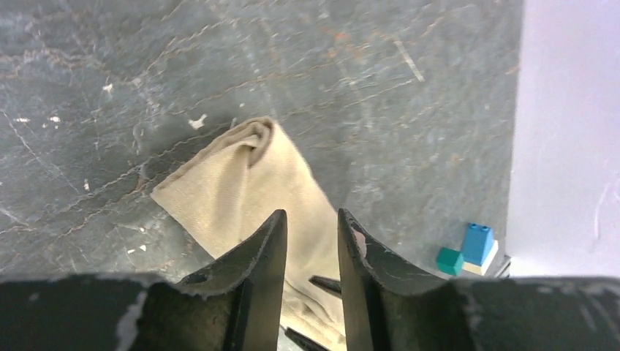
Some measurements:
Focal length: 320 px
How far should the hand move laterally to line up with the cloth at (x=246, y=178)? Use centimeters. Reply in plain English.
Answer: The off-center distance of the cloth at (x=246, y=178) from the gripper centerline is 3.6cm to the left.
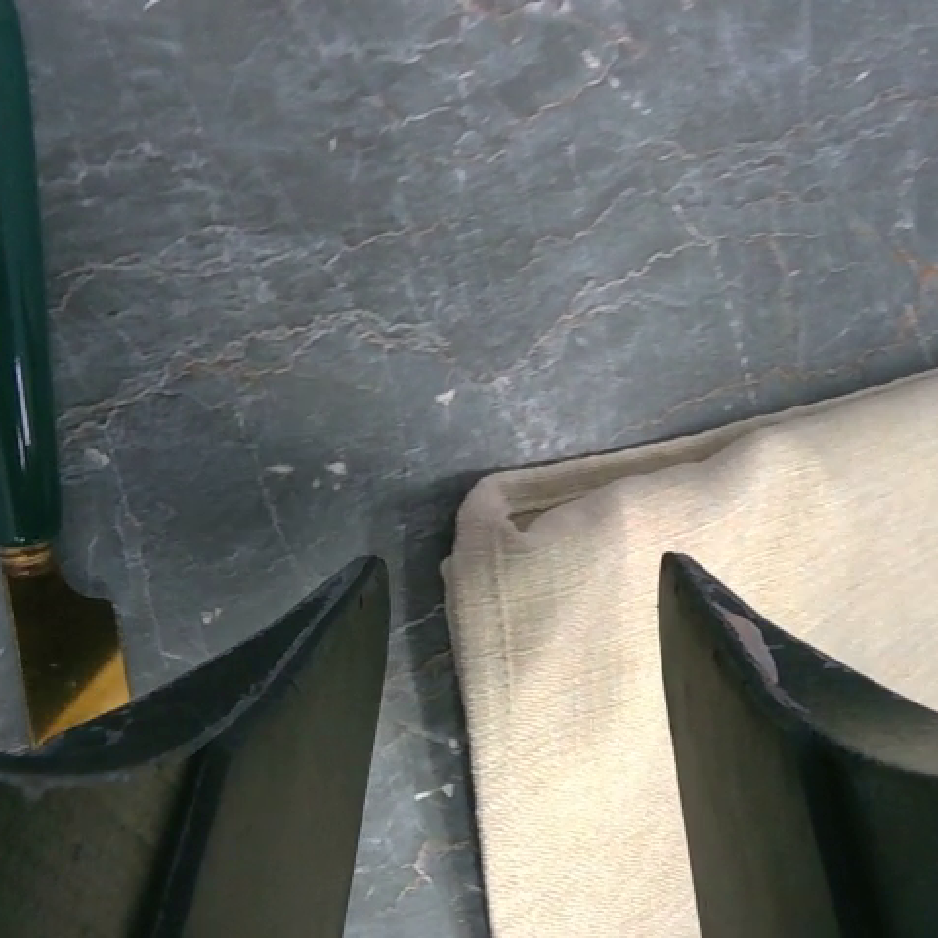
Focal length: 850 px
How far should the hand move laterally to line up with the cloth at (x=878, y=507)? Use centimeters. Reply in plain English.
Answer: The off-center distance of the cloth at (x=878, y=507) from the gripper centerline is 9.6cm to the right.
